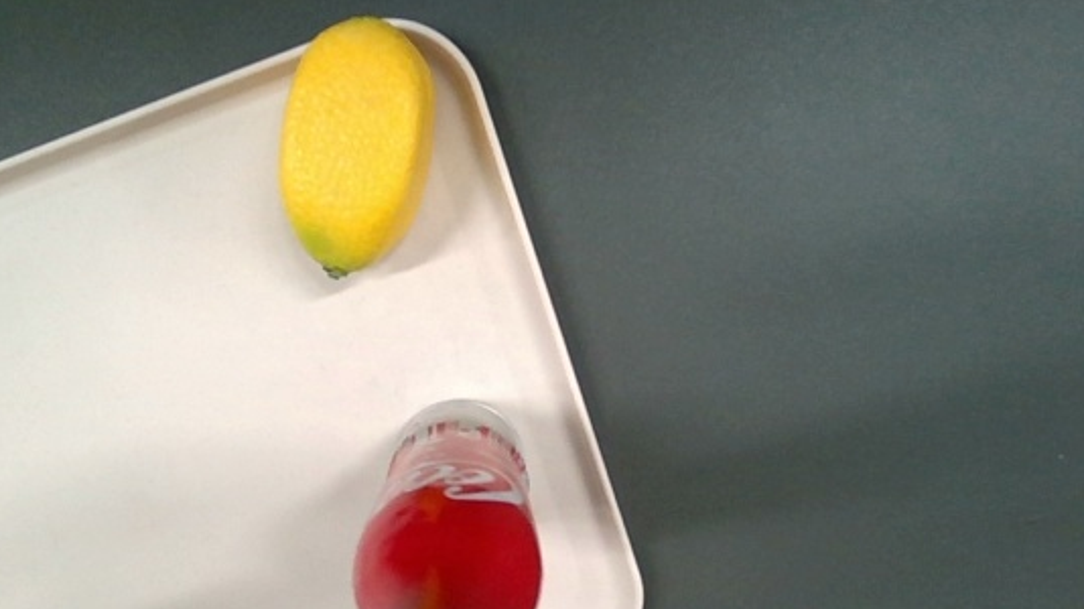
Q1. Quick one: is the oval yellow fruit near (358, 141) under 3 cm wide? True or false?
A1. false

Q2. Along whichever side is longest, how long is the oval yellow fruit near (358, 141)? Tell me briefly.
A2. About 8.4 cm, I think.

